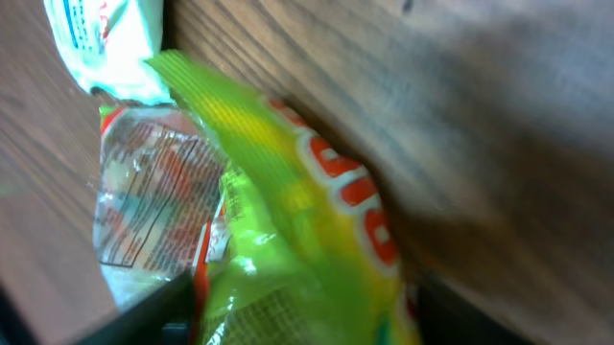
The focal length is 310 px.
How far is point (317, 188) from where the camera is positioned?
84 mm

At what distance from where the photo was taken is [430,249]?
0.112 meters

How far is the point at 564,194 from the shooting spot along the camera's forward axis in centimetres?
9.1

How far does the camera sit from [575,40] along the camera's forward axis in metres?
0.084

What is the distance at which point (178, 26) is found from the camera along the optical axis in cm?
14.3

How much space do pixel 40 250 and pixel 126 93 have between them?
200 mm

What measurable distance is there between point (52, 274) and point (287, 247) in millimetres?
279

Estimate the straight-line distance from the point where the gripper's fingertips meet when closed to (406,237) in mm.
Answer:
44

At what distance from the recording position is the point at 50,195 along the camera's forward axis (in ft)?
0.752

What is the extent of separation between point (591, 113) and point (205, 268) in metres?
0.112

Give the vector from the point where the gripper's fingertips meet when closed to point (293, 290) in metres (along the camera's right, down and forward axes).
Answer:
(-0.002, -0.008, -0.026)

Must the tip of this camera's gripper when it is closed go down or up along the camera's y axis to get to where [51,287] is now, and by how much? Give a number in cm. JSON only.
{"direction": "down", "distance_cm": 6.3}

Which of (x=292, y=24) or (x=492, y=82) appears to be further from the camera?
(x=292, y=24)

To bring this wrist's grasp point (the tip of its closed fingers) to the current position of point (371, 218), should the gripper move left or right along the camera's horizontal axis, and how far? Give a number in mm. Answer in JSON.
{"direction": "right", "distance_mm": 19}

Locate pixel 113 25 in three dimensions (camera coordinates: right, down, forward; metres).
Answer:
(-0.078, -0.060, 0.126)

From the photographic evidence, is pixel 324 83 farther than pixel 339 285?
Yes

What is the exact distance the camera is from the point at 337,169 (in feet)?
0.301

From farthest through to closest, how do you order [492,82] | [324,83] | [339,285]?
[324,83] → [492,82] → [339,285]

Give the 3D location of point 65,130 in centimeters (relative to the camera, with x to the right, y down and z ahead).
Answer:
(-15.7, -2.7, 20.3)

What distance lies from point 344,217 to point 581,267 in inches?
2.97

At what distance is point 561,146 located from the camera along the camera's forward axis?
8.9 cm

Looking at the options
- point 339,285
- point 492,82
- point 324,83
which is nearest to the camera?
point 339,285

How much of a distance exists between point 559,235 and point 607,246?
0.037 feet

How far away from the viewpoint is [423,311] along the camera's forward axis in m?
0.082

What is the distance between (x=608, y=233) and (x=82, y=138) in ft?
0.841

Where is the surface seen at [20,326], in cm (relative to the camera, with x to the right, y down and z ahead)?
(-27.4, 15.0, 29.9)
